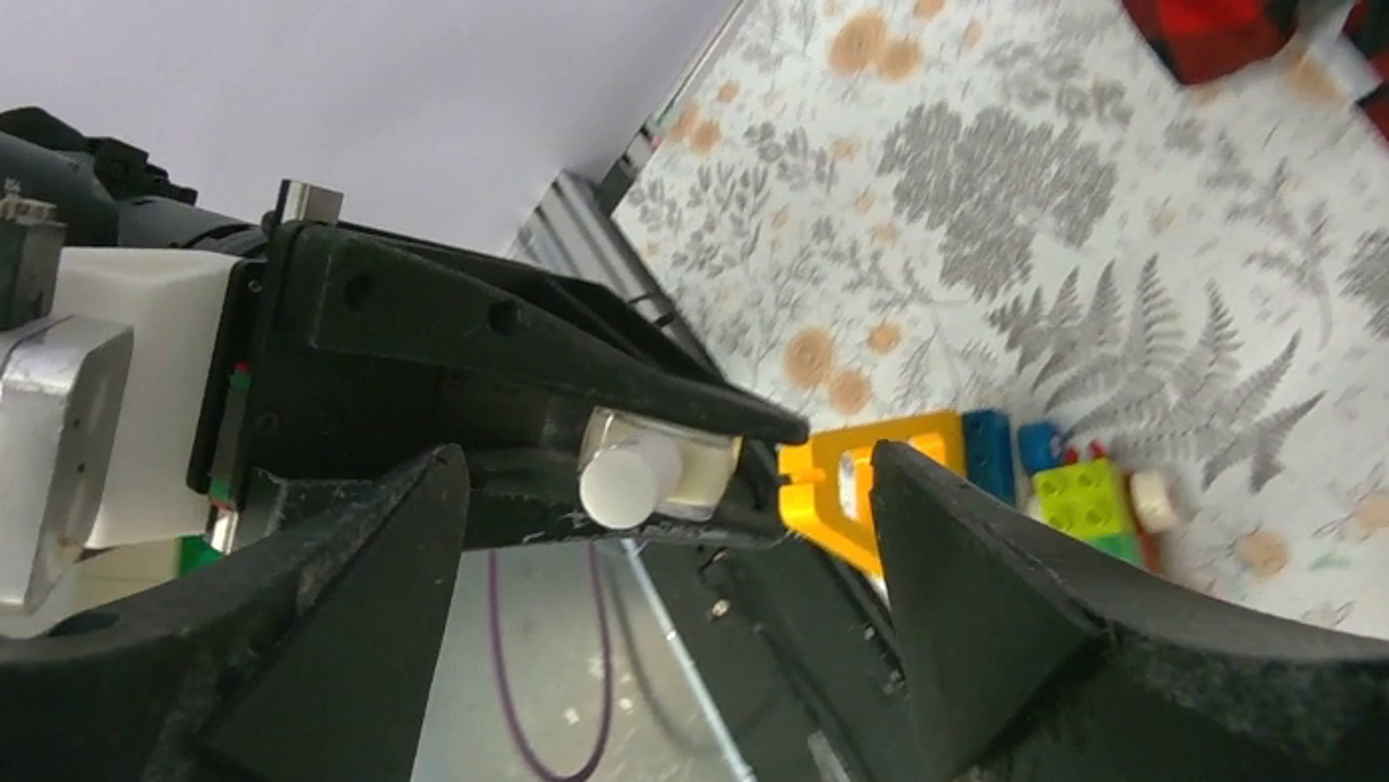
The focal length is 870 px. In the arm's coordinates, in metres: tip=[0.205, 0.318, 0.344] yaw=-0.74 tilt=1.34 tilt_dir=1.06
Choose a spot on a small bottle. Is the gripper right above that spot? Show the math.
Small bottle: at (654, 466)
Spot straight below the gripper: (1218, 592)
Error right in the image: about -0.024 m
Error up in the image: about 0.005 m
Image right, in the arm's axes = (cos(yaw), sin(yaw)) = (cos(-0.74), sin(-0.74)) = (0.738, -0.674)
Image up, in the arm's axes = (-sin(yaw), cos(yaw)) = (0.674, 0.738)
Move = error right * image right + error up * image up = -0.024 * (0.738, -0.674) + 0.005 * (0.674, 0.738) = (-0.014, 0.020) m
Target = tip + move = (0.205, 0.318) + (-0.014, 0.020) = (0.191, 0.338) m
Length of the move = sqrt((-0.014)^2 + 0.020^2) = 0.024 m
Lined up (within 0.02 m)? 0.024 >= 0.02, so no
